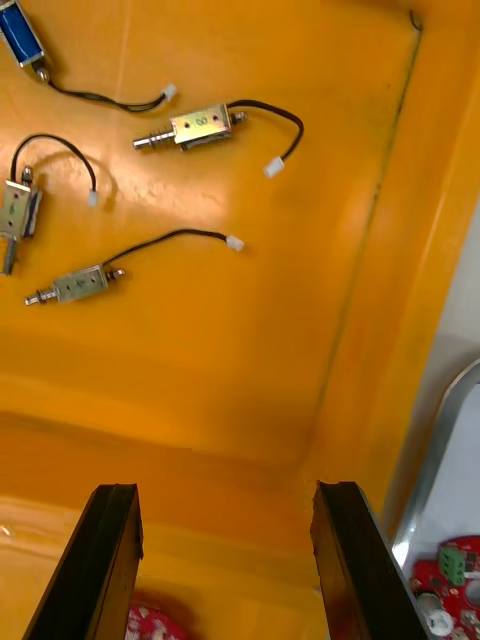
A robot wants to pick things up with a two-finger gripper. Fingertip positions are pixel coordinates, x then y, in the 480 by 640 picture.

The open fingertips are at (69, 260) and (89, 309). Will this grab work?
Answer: Yes

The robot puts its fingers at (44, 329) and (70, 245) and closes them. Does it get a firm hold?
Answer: Yes

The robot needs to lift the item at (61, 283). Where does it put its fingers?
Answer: [[63, 256], [86, 315]]

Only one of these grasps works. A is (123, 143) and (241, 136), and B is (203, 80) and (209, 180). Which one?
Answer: B

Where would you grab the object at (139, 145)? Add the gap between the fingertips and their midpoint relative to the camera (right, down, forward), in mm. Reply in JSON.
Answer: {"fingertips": [[174, 100], [189, 169]], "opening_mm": 36, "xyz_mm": [-26, -94, 212]}

